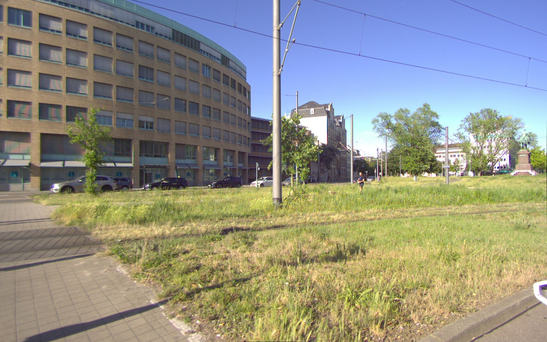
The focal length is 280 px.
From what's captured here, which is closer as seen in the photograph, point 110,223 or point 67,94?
point 110,223

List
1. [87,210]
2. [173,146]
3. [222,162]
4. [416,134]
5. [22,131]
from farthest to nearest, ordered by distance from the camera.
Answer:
[416,134]
[222,162]
[173,146]
[22,131]
[87,210]

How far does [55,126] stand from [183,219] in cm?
3649

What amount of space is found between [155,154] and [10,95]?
62.8 feet

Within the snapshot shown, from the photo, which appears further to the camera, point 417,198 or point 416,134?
point 416,134

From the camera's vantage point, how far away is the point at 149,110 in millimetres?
41839

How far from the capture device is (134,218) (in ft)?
27.5

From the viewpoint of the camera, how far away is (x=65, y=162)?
35.1 meters

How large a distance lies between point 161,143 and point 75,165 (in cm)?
1155

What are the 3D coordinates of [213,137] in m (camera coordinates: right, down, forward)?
(-11.48, -6.34, 51.76)

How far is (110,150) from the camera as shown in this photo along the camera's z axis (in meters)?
38.9

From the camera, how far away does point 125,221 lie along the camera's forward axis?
807 centimetres

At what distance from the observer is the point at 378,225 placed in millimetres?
7227

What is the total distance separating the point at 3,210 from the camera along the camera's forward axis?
10.1 m

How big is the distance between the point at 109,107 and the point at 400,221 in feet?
136

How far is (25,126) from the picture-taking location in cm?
3336

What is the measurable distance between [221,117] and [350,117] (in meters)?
24.2

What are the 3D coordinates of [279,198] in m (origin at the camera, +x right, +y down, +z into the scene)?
(0.17, 0.97, 11.04)

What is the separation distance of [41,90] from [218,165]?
27.0 meters

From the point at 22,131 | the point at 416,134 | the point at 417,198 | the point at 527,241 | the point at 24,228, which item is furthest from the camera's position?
the point at 416,134

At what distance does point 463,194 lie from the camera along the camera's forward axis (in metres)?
15.2

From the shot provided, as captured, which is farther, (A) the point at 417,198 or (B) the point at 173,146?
(B) the point at 173,146

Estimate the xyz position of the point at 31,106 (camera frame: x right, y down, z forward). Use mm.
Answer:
(-29232, -7661, 33641)
